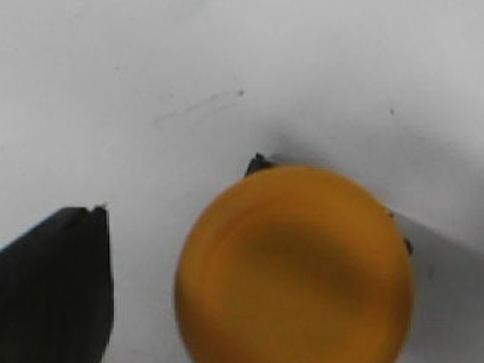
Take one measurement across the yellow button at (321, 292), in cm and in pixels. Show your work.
True span ≈ 3.8 cm
Opposite edges: (176, 292), (412, 292)
Span in pixels = 412 − 176 = 236 px
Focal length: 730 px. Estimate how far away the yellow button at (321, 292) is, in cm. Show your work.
Distance from the camera = focal length × true span / span in pixels = 730 × 3.8 / 236 = 11.8 cm
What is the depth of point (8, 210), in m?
0.190
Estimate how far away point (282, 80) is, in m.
0.195
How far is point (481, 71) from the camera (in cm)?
19.6
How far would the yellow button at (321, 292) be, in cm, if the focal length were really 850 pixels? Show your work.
Distance from the camera = focal length × true span / span in pixels = 850 × 3.8 / 236 = 13.7 cm
